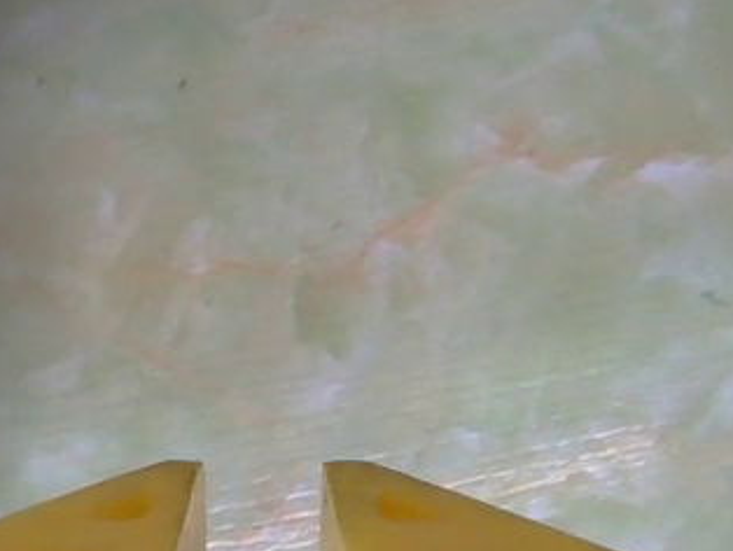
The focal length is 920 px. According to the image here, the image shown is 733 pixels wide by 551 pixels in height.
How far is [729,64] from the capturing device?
211 mm

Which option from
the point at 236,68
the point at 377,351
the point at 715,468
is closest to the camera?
the point at 236,68

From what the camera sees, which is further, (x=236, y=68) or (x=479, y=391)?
(x=479, y=391)

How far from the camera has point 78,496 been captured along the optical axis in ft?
0.268

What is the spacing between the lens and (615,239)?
21.3 cm

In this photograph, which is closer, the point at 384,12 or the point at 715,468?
the point at 384,12

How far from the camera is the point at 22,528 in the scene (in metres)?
0.075

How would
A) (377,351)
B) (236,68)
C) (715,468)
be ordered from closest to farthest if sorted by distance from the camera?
1. (236,68)
2. (377,351)
3. (715,468)

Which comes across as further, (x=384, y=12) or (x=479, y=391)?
(x=479, y=391)

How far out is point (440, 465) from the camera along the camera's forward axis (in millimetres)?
213

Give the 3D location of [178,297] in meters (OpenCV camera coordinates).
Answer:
(-0.039, 0.005, 0.189)

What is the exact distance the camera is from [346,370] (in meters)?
0.202

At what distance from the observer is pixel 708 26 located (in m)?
0.208

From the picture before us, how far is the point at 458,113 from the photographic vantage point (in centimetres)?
19.7

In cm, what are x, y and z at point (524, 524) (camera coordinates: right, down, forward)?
(1.3, 2.0, 8.1)

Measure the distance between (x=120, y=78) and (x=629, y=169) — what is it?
0.371 ft

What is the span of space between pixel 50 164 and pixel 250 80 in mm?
44

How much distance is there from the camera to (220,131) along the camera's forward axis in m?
0.184

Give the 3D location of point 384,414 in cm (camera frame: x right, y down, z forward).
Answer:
(0.3, 3.0, 20.7)

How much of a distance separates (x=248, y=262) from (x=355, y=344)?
1.17 inches

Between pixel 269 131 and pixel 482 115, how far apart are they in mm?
46

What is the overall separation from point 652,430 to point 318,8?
124 millimetres

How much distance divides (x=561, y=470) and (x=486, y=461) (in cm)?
1.8
